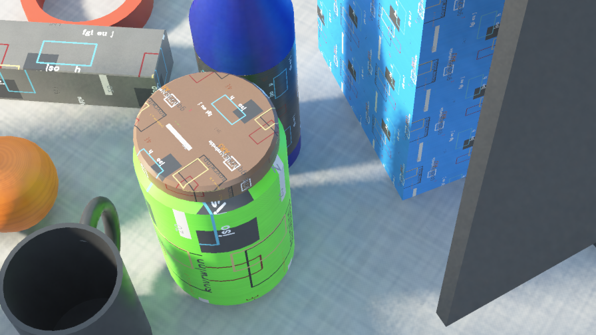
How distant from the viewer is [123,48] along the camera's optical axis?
0.655 m

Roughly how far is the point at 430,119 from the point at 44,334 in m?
0.249

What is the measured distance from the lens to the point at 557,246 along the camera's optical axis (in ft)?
1.353

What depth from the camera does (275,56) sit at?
0.537 m

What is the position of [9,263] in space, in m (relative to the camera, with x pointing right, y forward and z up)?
(-0.155, 0.502, -0.052)

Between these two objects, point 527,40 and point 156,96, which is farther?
point 156,96

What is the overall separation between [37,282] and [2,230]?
0.244 ft

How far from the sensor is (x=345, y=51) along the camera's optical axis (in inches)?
24.81

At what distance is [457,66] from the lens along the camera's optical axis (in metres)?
0.519

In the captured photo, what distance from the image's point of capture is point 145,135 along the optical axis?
49.0cm

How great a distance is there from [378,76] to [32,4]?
0.284m

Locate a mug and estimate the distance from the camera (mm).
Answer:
(72,280), 562 mm

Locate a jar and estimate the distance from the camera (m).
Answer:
(217,185), 0.472 m

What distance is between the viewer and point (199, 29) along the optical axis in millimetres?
528

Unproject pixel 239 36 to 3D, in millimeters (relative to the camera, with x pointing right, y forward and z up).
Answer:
(-33, 518, 73)

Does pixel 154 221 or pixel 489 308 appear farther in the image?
pixel 489 308

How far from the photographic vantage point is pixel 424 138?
56.9 cm

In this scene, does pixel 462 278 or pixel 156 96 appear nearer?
pixel 462 278

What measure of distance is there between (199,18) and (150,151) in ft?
0.290
